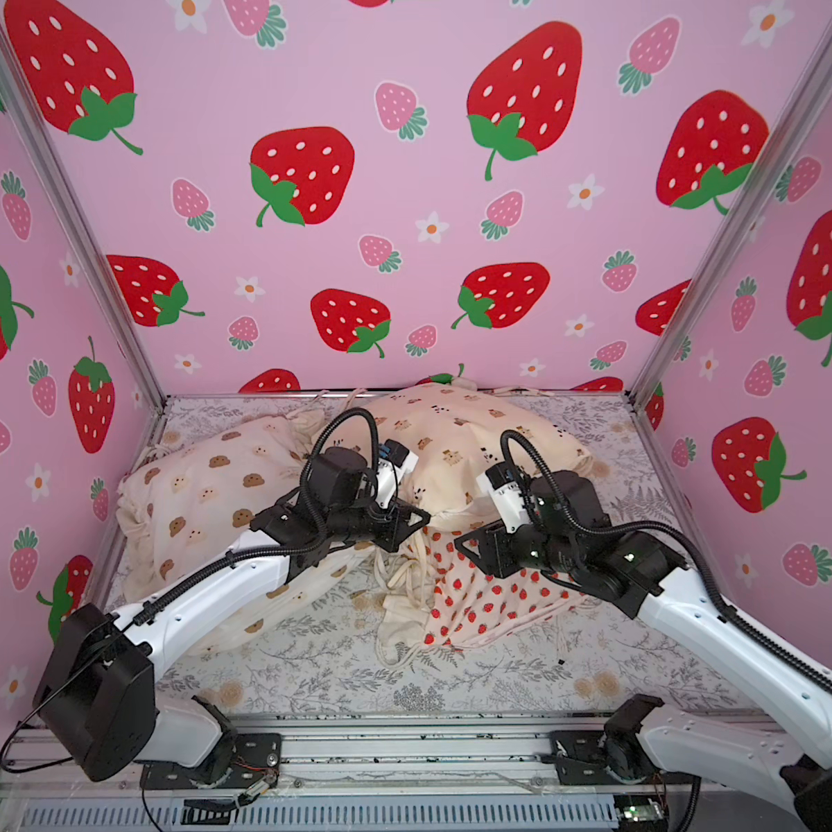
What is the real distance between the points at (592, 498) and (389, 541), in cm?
26.4
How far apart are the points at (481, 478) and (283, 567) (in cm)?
30.2
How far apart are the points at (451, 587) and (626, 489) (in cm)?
47.0
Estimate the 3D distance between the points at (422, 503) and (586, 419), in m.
0.633
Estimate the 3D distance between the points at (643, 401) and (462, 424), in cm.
64.5
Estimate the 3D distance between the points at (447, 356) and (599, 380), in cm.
39.1
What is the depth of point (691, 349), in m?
1.095
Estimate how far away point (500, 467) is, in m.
0.681
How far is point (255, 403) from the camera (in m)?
1.240
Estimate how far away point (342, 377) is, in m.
1.254
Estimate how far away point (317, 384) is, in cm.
128.5
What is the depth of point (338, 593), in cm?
92.9
